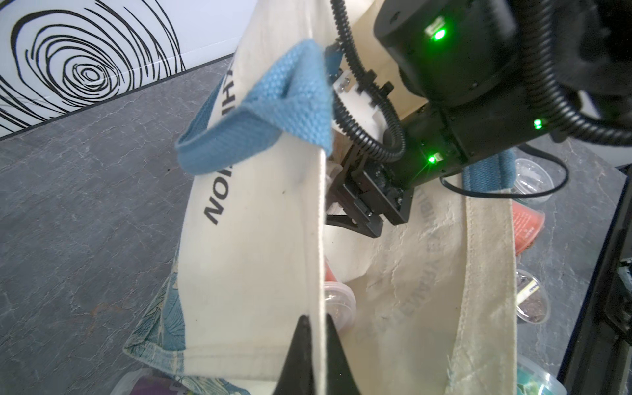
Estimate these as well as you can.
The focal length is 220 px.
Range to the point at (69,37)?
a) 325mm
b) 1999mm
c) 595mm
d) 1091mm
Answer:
a
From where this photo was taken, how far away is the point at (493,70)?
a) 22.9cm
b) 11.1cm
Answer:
b
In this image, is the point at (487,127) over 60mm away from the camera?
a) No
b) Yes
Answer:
b
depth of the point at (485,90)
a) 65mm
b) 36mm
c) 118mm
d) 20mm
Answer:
c
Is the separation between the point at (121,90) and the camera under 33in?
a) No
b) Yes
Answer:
b
